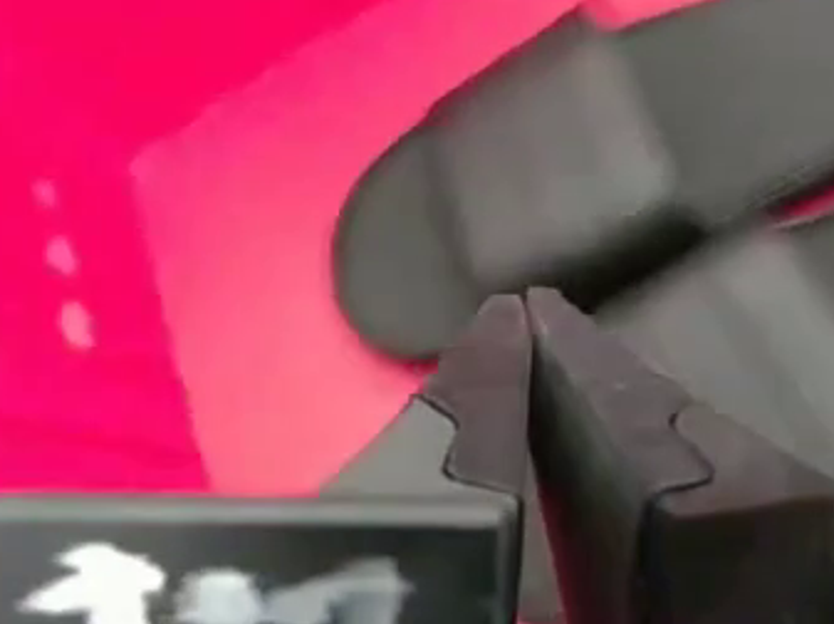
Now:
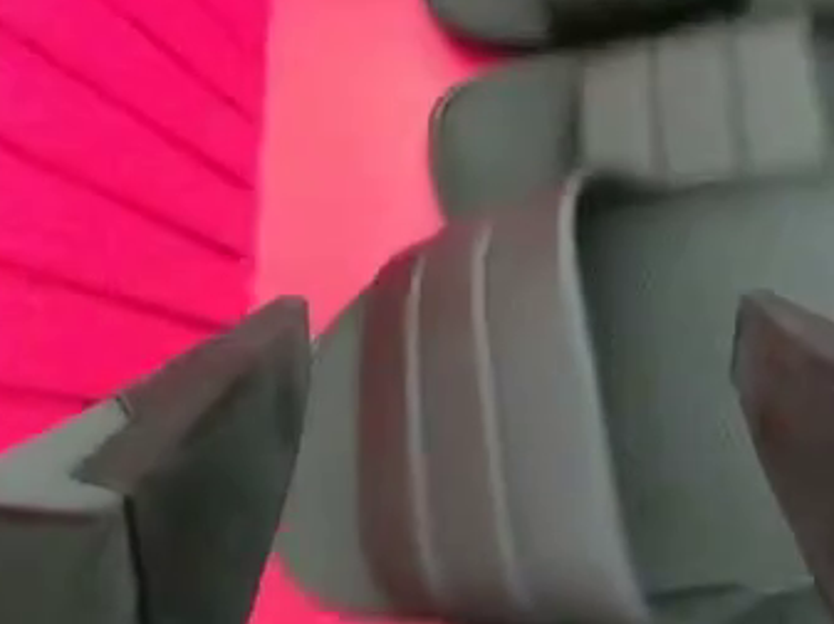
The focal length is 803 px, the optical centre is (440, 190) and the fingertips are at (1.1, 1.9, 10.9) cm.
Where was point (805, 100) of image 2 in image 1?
[827, 318]
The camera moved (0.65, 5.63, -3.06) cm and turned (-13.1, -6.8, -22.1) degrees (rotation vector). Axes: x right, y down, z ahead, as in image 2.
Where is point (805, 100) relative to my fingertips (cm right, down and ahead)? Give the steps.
Match in image 1: (827, 318)
Lens distortion: small
With the camera's turn undone = (827, 318) rotated by (13.1, 6.8, 22.1) degrees = (889, 299)
Disparity in y = 299 - 100 = 199 px
Pixels from centre = 299 - 190 = 109 px
Depth = (focal length * move down - pixels from centre * move ahead) / disparity = (803 * 5.63 - 109 * (-3.06)) / 199 = (4520.89 - (-333.54)) / 199 = 4854.43 / 199 = 24.4 cm
Right of the camera = (x - centre x) * depth / focal length = (805 - 440) * 24.4 / 803 = 11.1 cm
Down from the camera = (y - centre y) * depth / focal length = (100 - 190) * 24.4 / 803 = -2.7 cm
From the fingertips = (right, down, depth) - fingertips = (11.1, -2.7, 24.4) - (1.1, 1.9, 10.9) = (10.0, -4.6, 13.5) cm
Between the fingers? no
